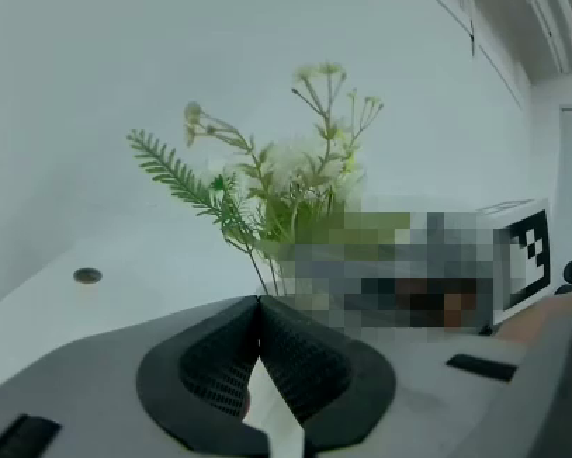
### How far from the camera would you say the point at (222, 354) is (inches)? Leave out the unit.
3.2

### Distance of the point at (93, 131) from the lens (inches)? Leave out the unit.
15.4

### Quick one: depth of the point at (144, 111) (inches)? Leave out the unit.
16.8

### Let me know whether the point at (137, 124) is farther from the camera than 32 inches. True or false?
false

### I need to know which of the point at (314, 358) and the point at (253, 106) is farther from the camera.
point at (253, 106)

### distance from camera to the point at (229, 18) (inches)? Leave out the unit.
16.4

